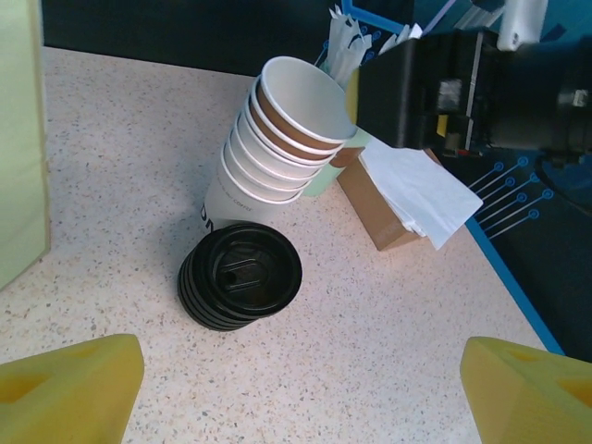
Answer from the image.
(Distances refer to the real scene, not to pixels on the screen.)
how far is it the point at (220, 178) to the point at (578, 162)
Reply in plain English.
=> A string stretched from the point at (220, 178) to the point at (578, 162) would measure 252 millimetres.
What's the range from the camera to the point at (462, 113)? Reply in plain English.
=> Looking through the camera, the point at (462, 113) is about 183 millimetres away.
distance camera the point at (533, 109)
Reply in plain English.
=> From the viewpoint of this photo, the point at (533, 109) is 179 millimetres away.
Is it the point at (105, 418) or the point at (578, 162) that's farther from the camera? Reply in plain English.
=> Of the point at (105, 418) and the point at (578, 162), the one sitting further away is the point at (578, 162).
